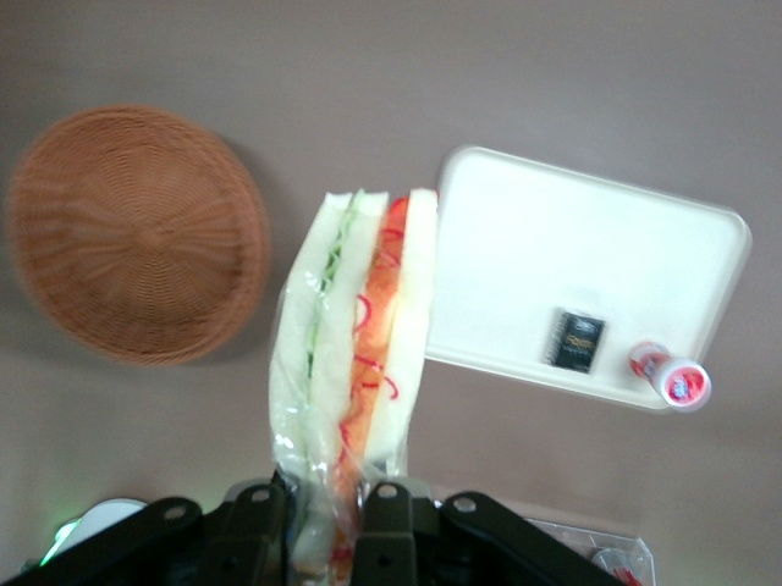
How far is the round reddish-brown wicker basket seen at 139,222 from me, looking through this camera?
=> 22.5 inches
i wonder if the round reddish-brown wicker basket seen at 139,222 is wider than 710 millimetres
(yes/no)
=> no
